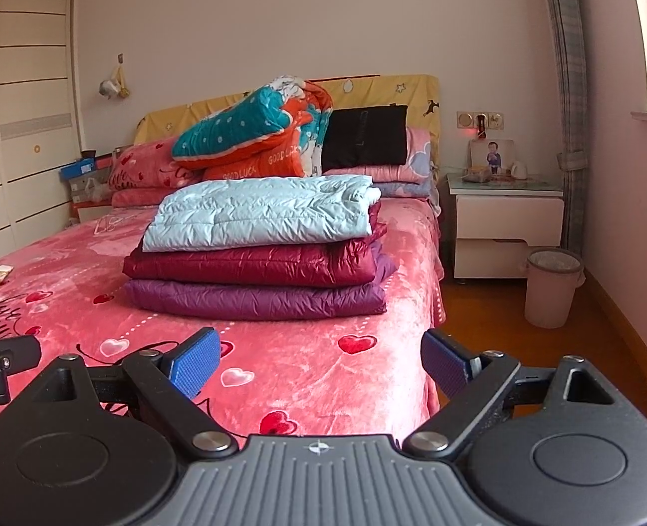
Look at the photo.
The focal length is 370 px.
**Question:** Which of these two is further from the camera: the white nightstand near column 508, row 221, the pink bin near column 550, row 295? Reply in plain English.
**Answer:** My answer is the white nightstand.

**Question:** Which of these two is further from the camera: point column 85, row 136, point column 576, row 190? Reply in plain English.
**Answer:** My answer is point column 85, row 136.

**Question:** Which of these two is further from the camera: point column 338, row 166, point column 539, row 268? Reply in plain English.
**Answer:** My answer is point column 338, row 166.

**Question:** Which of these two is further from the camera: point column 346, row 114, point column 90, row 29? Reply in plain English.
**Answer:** My answer is point column 90, row 29.

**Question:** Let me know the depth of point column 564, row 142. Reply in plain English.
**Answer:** Roughly 1.31 meters from the viewpoint.

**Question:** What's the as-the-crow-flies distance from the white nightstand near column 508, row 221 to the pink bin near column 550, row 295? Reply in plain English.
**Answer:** Around 0.40 meters, point to point.

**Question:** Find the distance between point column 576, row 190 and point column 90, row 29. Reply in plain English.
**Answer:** The distance is about 3.50 meters.

